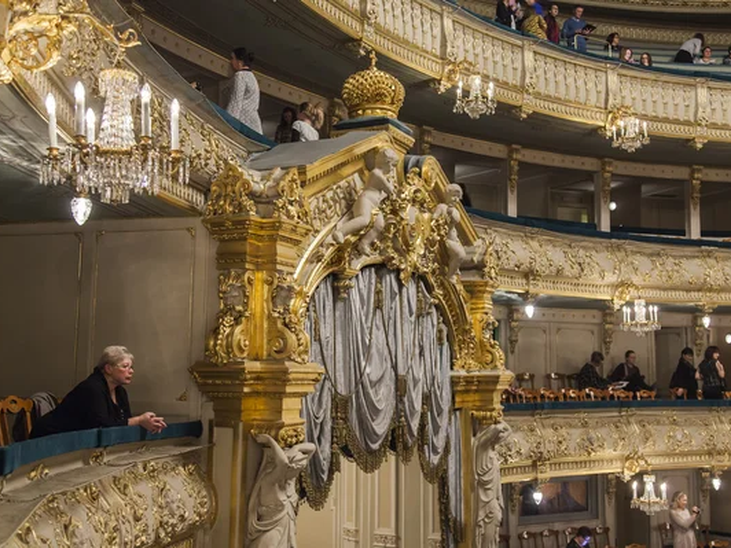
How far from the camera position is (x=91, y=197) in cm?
704

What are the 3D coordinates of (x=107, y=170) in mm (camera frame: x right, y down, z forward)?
(-1479, -592, 5438)

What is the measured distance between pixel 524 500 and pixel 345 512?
6.19 meters

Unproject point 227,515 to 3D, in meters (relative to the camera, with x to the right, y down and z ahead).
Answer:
(-1.10, 1.92, 7.53)

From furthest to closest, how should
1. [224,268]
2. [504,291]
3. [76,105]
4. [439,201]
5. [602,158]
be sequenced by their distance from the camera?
[602,158] > [504,291] > [439,201] > [224,268] > [76,105]

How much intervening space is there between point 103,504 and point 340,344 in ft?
10.9

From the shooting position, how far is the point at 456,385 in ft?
36.7

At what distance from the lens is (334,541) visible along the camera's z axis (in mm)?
14316

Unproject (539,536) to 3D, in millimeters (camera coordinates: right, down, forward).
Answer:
(3500, 5284, 19027)

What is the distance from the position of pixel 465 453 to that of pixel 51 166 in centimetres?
733

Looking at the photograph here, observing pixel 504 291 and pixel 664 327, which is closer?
pixel 504 291

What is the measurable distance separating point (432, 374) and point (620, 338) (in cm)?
1154

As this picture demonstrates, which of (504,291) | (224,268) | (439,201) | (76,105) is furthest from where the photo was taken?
(504,291)

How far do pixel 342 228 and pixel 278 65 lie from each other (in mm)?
6649

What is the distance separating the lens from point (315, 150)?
857 centimetres

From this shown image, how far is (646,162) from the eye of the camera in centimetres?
2112

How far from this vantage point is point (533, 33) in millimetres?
17872

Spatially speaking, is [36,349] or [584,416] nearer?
[36,349]

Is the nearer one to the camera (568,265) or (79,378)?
(79,378)

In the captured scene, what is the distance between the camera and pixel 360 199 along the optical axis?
29.3 feet

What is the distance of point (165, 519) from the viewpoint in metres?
6.66

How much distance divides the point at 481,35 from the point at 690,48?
745cm

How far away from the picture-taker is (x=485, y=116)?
17.7 meters
